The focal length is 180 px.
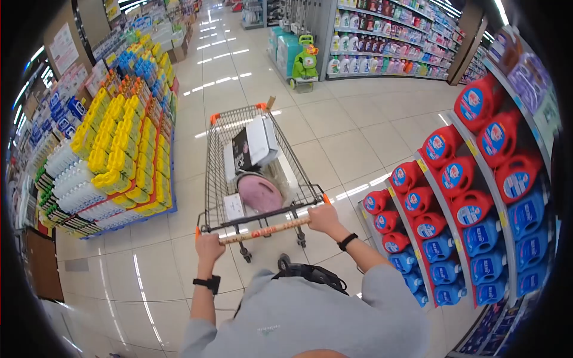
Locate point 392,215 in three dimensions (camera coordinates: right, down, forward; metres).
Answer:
(0.803, 0.314, 1.204)

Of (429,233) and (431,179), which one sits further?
(429,233)

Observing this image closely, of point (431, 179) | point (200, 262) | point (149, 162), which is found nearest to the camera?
point (200, 262)

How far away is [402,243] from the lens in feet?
3.66

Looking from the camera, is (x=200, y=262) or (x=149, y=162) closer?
(x=200, y=262)

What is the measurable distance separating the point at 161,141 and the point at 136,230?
110.9 cm

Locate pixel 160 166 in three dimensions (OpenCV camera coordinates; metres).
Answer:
(-1.194, -0.067, 1.439)

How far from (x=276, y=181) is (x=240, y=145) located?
0.33m

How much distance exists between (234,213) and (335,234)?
0.68 meters

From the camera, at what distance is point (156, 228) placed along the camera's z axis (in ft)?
5.04

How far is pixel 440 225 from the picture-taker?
820 mm

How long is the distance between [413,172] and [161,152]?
2.16 metres

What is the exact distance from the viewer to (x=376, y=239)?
1.42 metres

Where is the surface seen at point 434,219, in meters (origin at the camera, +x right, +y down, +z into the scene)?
(0.959, 0.292, 0.876)

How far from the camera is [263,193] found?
1091 mm

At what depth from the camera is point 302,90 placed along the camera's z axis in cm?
235.5

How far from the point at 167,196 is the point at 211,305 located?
54.49 inches

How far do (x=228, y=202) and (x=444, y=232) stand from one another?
54.69 inches

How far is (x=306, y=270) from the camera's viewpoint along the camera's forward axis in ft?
1.71

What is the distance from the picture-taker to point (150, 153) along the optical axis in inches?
49.93

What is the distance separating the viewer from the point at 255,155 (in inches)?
40.58

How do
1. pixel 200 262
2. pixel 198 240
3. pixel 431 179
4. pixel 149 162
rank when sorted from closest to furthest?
1. pixel 200 262
2. pixel 198 240
3. pixel 431 179
4. pixel 149 162
